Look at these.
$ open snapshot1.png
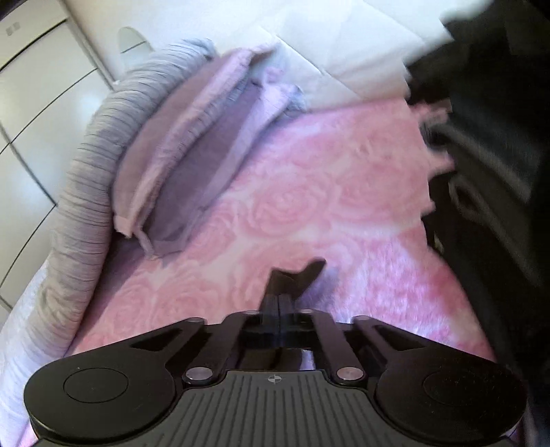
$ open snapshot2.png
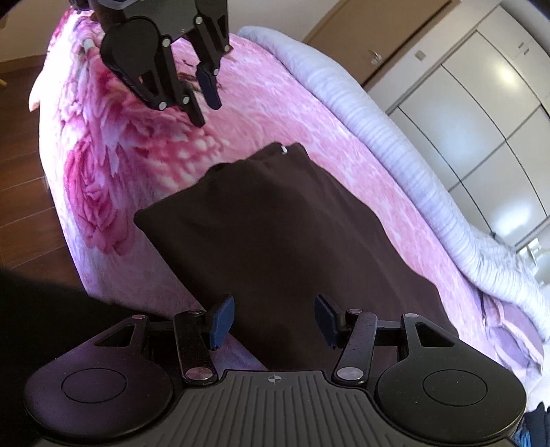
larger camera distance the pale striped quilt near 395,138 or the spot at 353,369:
The pale striped quilt near 395,138.
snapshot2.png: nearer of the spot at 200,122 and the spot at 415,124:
The spot at 200,122.
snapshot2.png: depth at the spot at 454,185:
177.5 cm.
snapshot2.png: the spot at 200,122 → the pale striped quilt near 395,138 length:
81.3 cm.
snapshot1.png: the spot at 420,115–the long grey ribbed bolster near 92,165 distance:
52.8 cm.
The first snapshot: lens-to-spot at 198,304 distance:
27.3 cm.
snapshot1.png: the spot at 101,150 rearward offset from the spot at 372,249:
14.0 cm.
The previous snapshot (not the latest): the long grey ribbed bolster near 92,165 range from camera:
33.5 cm.
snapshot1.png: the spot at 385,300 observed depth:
16.2 cm.
